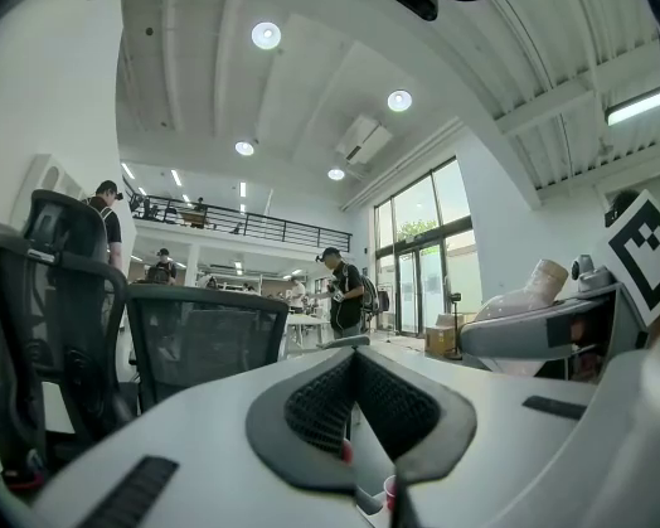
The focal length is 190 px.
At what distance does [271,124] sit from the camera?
12.361 feet

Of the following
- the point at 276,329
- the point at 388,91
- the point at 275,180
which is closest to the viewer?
the point at 276,329

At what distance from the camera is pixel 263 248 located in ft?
15.911

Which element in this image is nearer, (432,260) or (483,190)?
(483,190)

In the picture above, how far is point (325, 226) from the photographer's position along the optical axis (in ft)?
19.110

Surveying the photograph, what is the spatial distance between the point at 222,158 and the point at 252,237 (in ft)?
7.169

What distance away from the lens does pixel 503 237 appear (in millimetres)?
2480

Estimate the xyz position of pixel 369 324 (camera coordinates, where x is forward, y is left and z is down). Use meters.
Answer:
(4.993, -1.064, 1.664)

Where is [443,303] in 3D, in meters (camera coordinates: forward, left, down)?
(3.527, -2.365, 0.841)

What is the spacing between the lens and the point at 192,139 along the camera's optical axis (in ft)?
11.922

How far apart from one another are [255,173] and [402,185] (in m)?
4.001

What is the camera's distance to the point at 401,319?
4.410 m

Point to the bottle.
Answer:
(517, 306)

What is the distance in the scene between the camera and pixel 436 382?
0.063 m

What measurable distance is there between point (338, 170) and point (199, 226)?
12.531 feet

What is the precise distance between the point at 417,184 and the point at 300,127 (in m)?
3.277

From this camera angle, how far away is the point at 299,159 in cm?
481.8

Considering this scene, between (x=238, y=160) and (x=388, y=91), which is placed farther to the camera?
(x=238, y=160)
